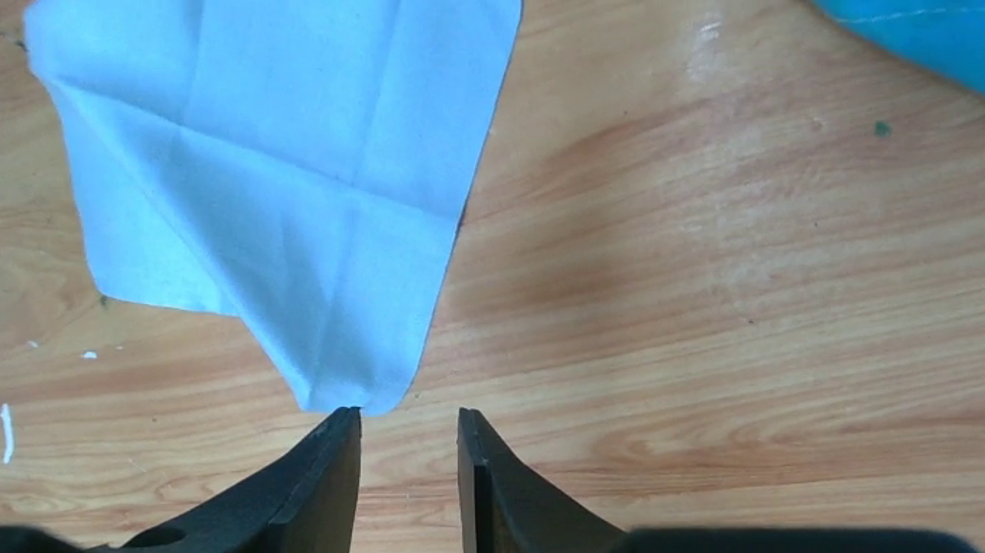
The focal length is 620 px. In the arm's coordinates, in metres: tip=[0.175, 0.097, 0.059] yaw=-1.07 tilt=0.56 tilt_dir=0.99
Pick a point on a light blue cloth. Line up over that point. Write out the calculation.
Light blue cloth: pixel (977, 39)
Going straight down, the gripper lands at: (455, 353)
Gap right in the image ≈ 0.106 m
Gap up in the image ≈ 0.083 m
Image right, in the arm's axes = (cos(yaw), sin(yaw)) = (cos(-1.07), sin(-1.07)) = (0.480, -0.877)
Image up, in the arm's axes = (-sin(yaw), cos(yaw)) = (0.877, 0.480)
Move = gap right * image right + gap up * image up = 0.106 * (0.480, -0.877) + 0.083 * (0.877, 0.480) = (0.124, -0.053) m
New position = tip + move = (0.175, 0.097) + (0.124, -0.053) = (0.299, 0.044) m
Distance to move = sqrt(0.124^2 + (-0.053)^2) = 0.135 m
Lined up already (within 0.02 m)? 0.135 >= 0.02, so no
